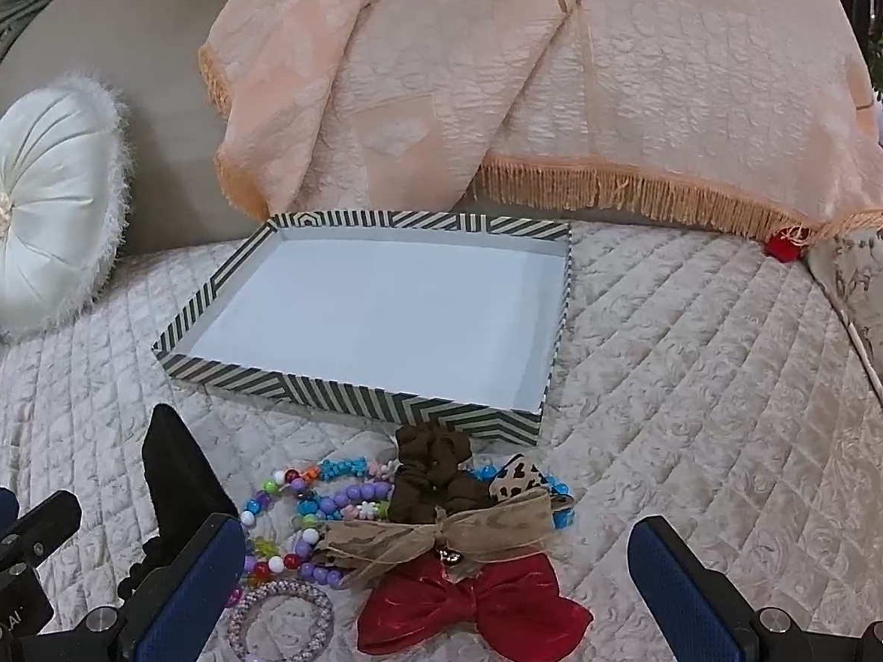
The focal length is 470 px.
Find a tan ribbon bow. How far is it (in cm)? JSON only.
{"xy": [514, 530], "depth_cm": 21.9}
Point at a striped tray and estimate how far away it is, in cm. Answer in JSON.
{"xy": [339, 397], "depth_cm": 30.5}
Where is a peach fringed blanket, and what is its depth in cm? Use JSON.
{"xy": [560, 34], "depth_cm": 33.1}
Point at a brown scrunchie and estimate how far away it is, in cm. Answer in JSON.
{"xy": [430, 482], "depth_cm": 25.5}
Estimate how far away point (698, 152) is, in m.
0.379
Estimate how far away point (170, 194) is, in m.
0.549
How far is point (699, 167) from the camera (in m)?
0.389
